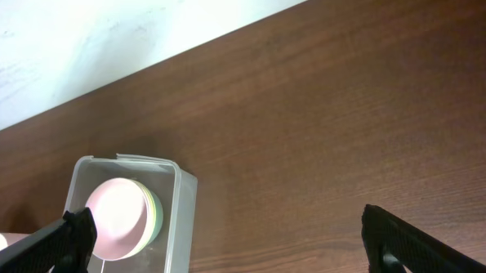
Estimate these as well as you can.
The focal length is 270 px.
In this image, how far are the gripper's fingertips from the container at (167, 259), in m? Distance is 0.306 metres.
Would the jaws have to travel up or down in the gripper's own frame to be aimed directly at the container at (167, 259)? The gripper should go down.
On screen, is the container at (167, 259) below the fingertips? Yes.
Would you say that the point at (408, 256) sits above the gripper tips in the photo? No.
